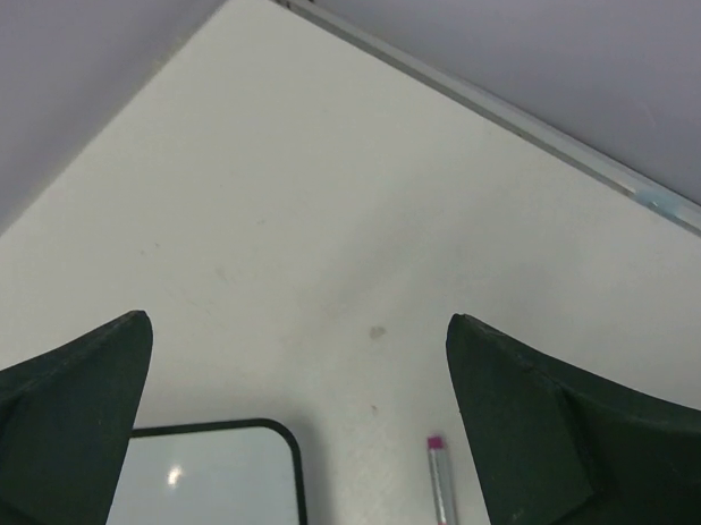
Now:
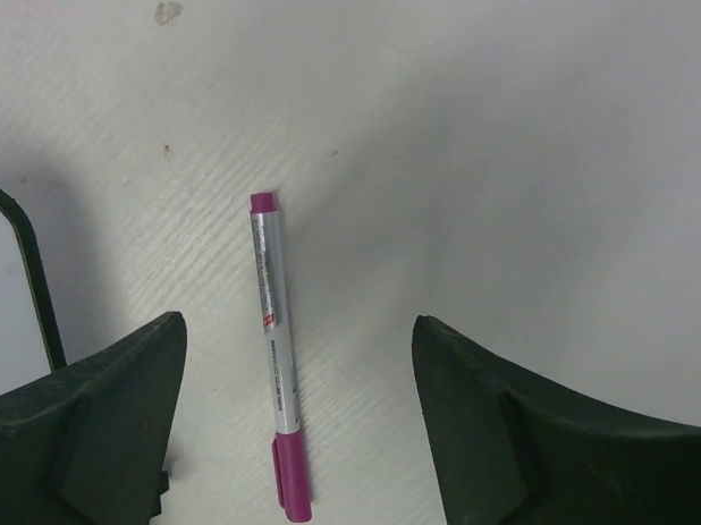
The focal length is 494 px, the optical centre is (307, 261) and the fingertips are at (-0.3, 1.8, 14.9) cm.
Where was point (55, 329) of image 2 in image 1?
[305, 522]
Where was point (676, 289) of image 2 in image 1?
out of view
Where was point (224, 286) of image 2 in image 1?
[409, 502]
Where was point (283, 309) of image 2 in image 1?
[451, 517]
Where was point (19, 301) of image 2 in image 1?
[289, 498]
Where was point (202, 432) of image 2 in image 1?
out of view
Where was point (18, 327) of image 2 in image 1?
[286, 516]
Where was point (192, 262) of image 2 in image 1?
[388, 484]
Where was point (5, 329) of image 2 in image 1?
[279, 516]
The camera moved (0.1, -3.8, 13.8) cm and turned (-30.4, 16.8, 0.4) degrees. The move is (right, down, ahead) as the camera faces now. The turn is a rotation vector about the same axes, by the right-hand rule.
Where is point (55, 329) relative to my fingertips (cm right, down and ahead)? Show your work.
Same point in image 1: (305, 522)
Lens distortion: small
Corrected for the turn = (305, 522) rotated by (30.4, -16.8, -0.4) degrees = (162, 242)
Parallax in x = 162 - 55 = 107 px
Pixels from centre = 162 - 307 = -145 px
Depth = (focal length · move right - pixels from centre · move ahead) / parallax = (494 · 0.1 - (-145) · 13.8) / 107 = (49.4 - (-2001)) / 107 = 2050.4 / 107 = 19.2 cm
Right of the camera = (x - centre x) · depth / focal length = (55 - 307) · 19.2 / 494 = -9.8 cm
Down from the camera = (y - centre y) · depth / focal length = (329 - 261) · 19.2 / 494 = 2.6 cm
From the fingertips = (right, down, depth) - fingertips = (-9.8, 2.6, 19.2) - (-0.3, 1.8, 14.9) = (-9.5, 0.8, 4.3) cm
Between the fingers? no
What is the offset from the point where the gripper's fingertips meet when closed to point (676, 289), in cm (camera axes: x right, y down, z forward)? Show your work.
Same point in image 1: out of view, so can't triangulate
Depth by eye ≈ 19.8 cm
Right of the camera ≈ 15.0 cm
Down from the camera ≈ 1.2 cm
From the fingertips = (right, down, depth) - fingertips = (15.0, 1.2, 19.8) - (-0.3, 1.8, 14.9) = (15.3, -0.6, 4.9) cm
Between the fingers? no
